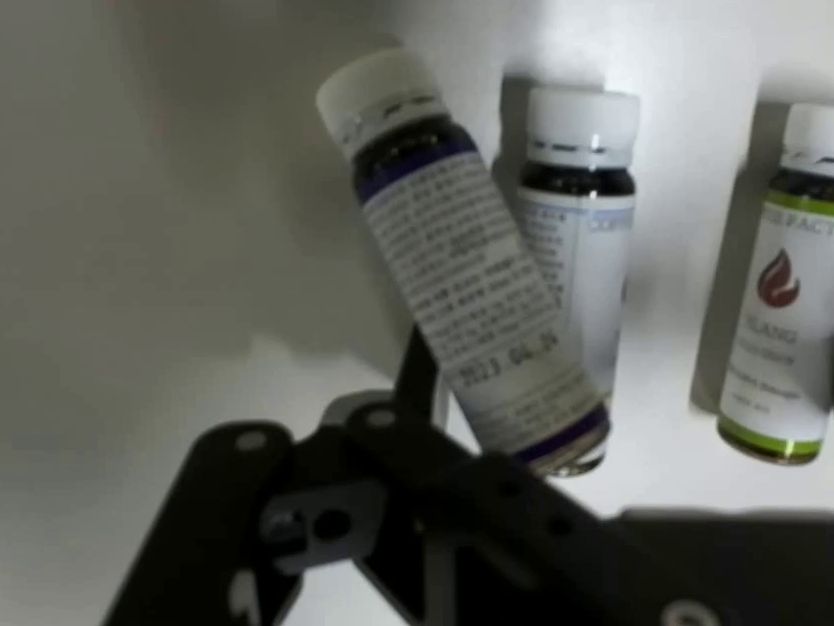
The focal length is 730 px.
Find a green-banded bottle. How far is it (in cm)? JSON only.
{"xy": [802, 297], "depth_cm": 15.8}
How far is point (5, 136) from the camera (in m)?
0.140
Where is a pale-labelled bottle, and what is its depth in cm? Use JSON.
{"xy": [593, 248], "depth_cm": 14.6}
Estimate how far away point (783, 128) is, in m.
0.171
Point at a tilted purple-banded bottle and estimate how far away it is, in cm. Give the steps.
Pixel: (478, 286)
Edge pixels: (403, 298), (523, 240)
Size in pixels = √((523 - 403)² + (298 - 240)²) = 133 px
Real size ≈ 2.4 cm
Distance = focal length · real size / size in pixels = 730 · 2.4 / 133 = 13.2 cm
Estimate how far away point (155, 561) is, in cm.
8.4
